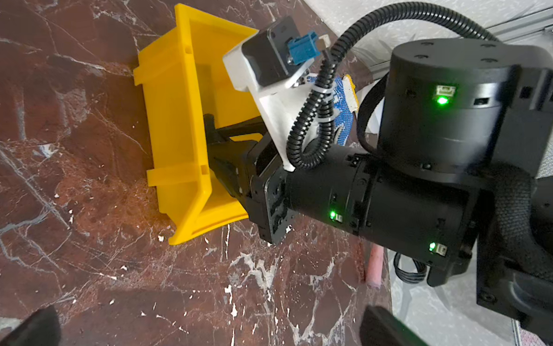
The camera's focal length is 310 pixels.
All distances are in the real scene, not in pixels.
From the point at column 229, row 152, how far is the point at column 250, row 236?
6.2 inches
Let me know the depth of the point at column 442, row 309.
31.0 inches
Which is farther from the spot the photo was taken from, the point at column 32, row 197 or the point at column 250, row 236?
the point at column 250, row 236
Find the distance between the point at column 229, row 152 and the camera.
10.3 inches
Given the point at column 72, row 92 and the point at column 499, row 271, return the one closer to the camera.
the point at column 499, row 271
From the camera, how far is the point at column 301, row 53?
7.7 inches
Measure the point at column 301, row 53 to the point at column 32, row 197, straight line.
8.1 inches
